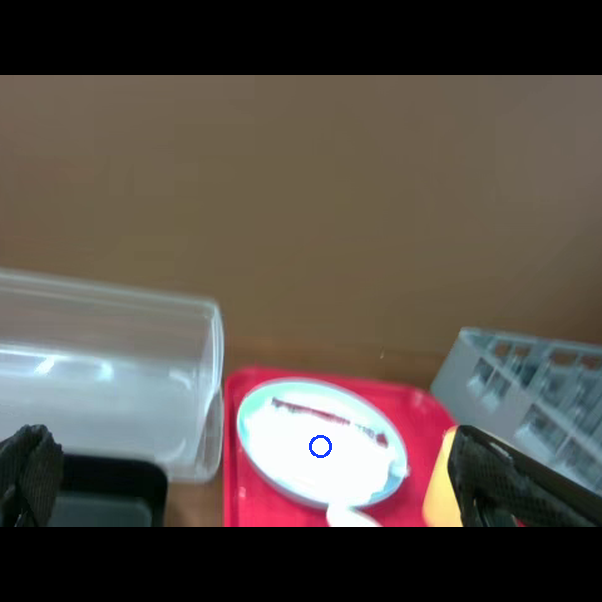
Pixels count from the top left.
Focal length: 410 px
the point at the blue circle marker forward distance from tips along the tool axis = 26.4 centimetres
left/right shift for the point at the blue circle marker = Right: 7.2 centimetres
